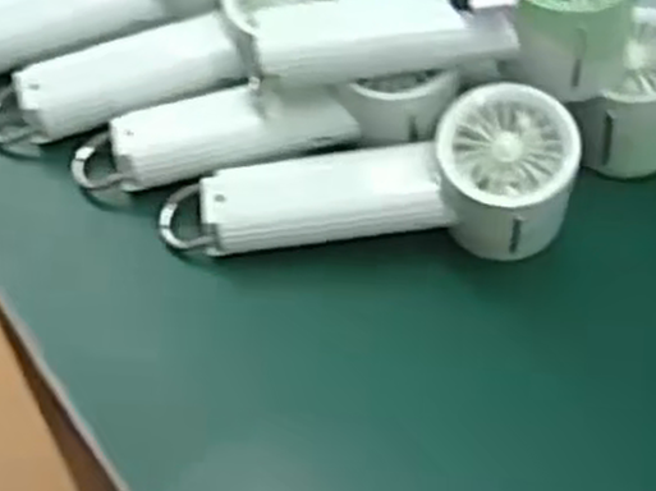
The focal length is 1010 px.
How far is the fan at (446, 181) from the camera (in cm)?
47.7
